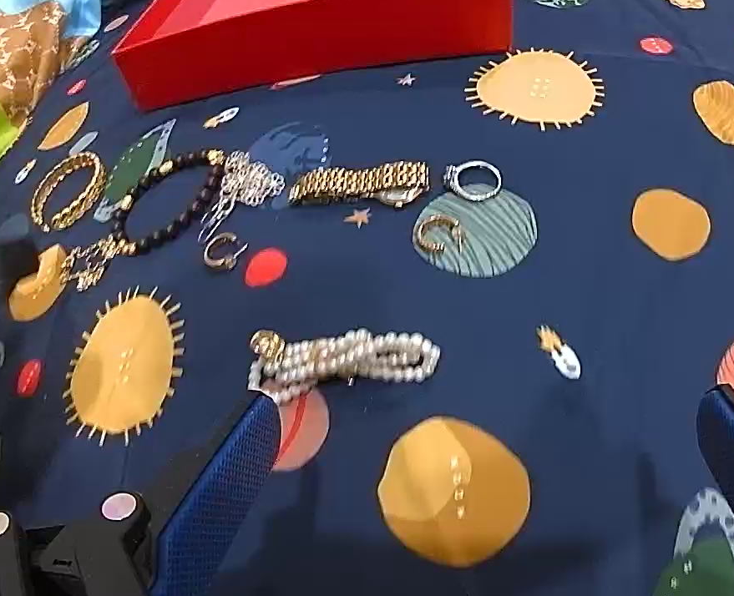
Need depth of the navy planet-print sheet at pixel (614, 327) from the camera. I need it in centimeters. Digits only.
16.5

Measure how far the spot at (118, 441) and the spot at (391, 124) are from each other. I need it in centimeters. Digits only.
19.0

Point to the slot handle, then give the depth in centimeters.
Slot handle not visible

